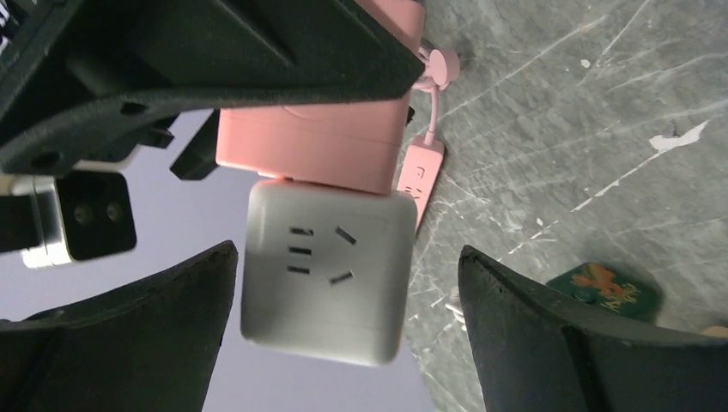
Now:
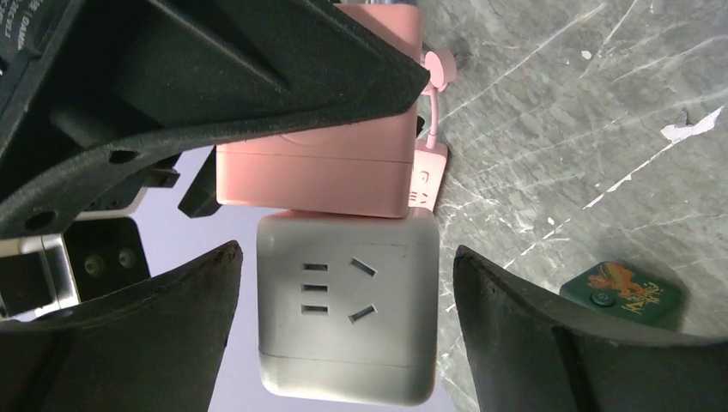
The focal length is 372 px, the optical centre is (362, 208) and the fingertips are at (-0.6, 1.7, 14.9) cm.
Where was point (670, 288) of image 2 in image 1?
[646, 290]
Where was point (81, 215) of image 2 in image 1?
[79, 164]
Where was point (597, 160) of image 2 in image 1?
[588, 165]
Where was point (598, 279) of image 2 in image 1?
[581, 278]
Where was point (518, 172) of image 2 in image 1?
[511, 172]
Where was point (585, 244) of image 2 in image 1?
[571, 245]
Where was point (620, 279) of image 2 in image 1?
[601, 279]
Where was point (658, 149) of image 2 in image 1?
[646, 158]
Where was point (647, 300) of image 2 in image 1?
[625, 300]
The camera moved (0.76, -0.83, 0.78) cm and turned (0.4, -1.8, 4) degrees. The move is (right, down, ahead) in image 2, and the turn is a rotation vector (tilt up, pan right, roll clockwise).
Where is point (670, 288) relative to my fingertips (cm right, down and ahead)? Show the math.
Same point in image 1: (646, 290)
Lens distortion: small
Without the rotation = (646, 290) rotated by (-0.4, 1.8, -4) degrees = (671, 274)
Disparity in y = 274 − 288 = -14 px
Pixels from centre = 274 − 208 = 66 px
Depth = (focal length × move down − pixels from centre × move ahead) / disparity = (372 × (-0.83) − 66 × 0.78) / (-14) = (-308.76 − 51.48) / (-14) = -360.24 / (-14) = 25.7 cm
Right of the camera ≈ 21.5 cm
Down from the camera ≈ 5.6 cm
From the fingertips = (right, down, depth) − fingertips = (21.5, 5.6, 25.7) − (-0.6, 1.7, 14.9) = (22.1, 3.9, 10.8) cm
Is that point where the fingertips would close? no
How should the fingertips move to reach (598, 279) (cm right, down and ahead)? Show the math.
Same point in image 1: (581, 278)
Lens distortion: small
Without the rotation = (581, 278) rotated by (-0.4, 1.8, -4) degrees = (602, 266)
Disparity in y = 266 − 279 = -13 px
Pixels from centre = 266 − 208 = 58 px
Depth = (focal length × move down − pixels from centre × move ahead) / disparity = (372 × (-0.83) − 58 × 0.78) / (-13) = (-308.76 − 45.24) / (-13) = -354 / (-13) = 27.2 cm
Right of the camera ≈ 17.5 cm
Down from the camera ≈ 5.3 cm
From the fingertips = (right, down, depth) − fingertips = (17.5, 5.3, 27.2) − (-0.6, 1.7, 14.9) = (18.1, 3.6, 12.3) cm
Is that point where the fingertips would close? no
